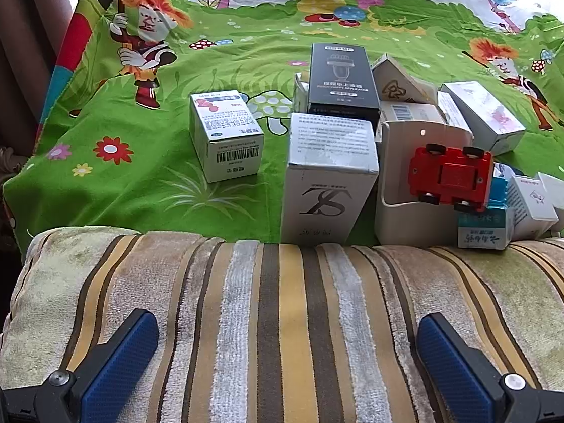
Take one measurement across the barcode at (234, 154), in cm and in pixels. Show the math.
Actual span ≈ 3.1 cm
Opposite edges: (216, 157), (259, 150)
Apparent span = √((259 − 216)² + (157 − 150)²) = 44 px
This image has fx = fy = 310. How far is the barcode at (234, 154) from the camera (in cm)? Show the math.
Distance = focal length × actual span ÷ apparent span = 310 × 3.1 ÷ 44 = 21.8 cm
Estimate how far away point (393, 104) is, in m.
0.21
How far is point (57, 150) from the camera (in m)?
0.20
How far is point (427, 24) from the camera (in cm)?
45.3
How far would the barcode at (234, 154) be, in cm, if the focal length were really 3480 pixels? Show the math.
Distance = focal length × actual span ÷ apparent span = 3480 × 3.1 ÷ 44 = 245.2 cm
